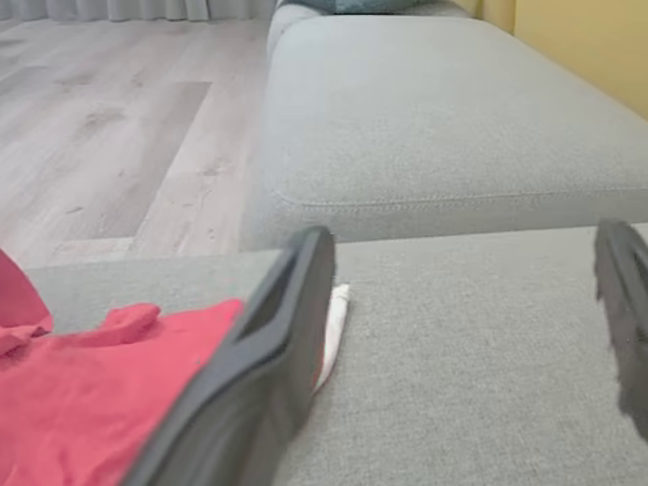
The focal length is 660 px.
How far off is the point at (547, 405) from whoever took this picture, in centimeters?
Roughly 32.9 centimeters
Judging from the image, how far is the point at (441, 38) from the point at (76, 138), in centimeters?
Roughly 107.6 centimeters
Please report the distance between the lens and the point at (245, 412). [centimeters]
Roughly 7.8 centimeters
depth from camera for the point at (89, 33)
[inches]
Roughly 130.4 inches
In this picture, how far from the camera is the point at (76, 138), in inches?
Roughly 75.4 inches
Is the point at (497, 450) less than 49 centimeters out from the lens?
Yes
